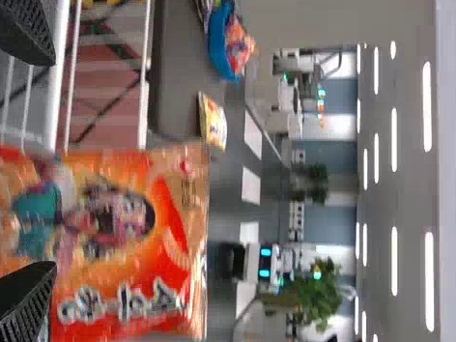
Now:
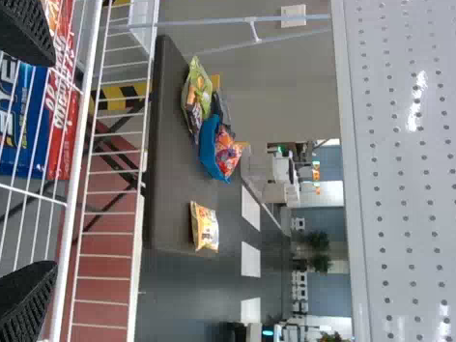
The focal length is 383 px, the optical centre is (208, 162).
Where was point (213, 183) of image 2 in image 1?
[221, 82]
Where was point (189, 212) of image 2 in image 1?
[197, 103]
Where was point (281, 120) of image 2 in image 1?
[296, 20]
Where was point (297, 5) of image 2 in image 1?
out of view
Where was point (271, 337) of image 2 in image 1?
[269, 256]
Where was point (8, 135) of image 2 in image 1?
out of view
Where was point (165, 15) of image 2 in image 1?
out of view
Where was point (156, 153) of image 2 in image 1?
[163, 28]
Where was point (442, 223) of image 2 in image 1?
out of view
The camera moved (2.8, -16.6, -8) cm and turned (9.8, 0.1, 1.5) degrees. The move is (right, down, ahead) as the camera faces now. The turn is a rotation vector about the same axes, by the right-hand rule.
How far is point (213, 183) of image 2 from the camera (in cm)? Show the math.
Match in image 1: (221, 82)
Lens distortion: small
With the camera's turn undone = (221, 82) rotated by (-9.8, -0.1, -1.5) degrees = (219, 148)
Shift in y = 148 − 183 = -35 px
Pixels from centre = 148 − 162 = -14 px
Depth = (focal length × move down − pixels from centre × move ahead) ÷ shift = (383 × (-16.6) − (-14) × (-8)) ÷ (-35) = (-6357.8 − 112) ÷ (-35) = -6469.8 ÷ (-35) = 184.9 cm
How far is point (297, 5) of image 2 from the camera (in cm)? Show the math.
Match in image 1: out of view, so can't triangulate
Depth by eye ≈ 184.6 cm
